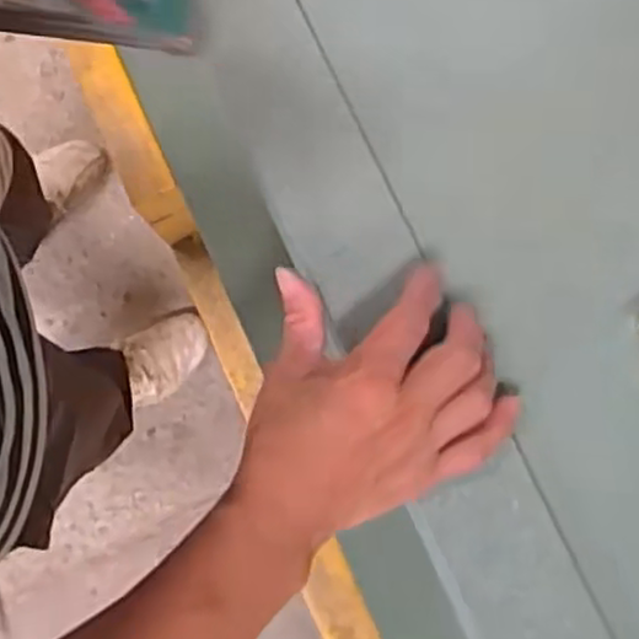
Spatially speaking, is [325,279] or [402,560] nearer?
[325,279]

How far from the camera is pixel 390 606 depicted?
58.5 centimetres

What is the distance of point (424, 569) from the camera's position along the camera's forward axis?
573 mm

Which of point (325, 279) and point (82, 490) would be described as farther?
point (82, 490)

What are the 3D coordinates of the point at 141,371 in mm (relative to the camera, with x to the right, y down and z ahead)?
(-246, 69, 1166)

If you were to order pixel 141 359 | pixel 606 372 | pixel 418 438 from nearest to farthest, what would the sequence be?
1. pixel 418 438
2. pixel 606 372
3. pixel 141 359

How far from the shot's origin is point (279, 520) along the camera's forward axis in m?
0.413

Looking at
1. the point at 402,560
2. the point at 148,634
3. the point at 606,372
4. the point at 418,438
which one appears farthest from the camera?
the point at 402,560

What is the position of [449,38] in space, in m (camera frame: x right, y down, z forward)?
(0.114, -0.245, 0.703)

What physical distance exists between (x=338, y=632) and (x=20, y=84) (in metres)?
0.935

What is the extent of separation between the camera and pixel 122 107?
635mm

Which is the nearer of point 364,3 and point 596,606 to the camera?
point 596,606

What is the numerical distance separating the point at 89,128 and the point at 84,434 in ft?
2.479

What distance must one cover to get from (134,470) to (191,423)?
0.103 m

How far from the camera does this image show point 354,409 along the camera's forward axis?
40.3cm

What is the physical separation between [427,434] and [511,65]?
0.409m

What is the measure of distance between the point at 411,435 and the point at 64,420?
0.237 metres

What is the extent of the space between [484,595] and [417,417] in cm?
10.1

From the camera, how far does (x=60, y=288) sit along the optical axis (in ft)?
4.053

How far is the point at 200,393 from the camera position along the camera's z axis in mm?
1215

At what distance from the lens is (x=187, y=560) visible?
395 millimetres

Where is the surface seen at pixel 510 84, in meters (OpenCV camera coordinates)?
(0.167, -0.205, 0.709)

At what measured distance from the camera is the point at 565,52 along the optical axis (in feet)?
2.255
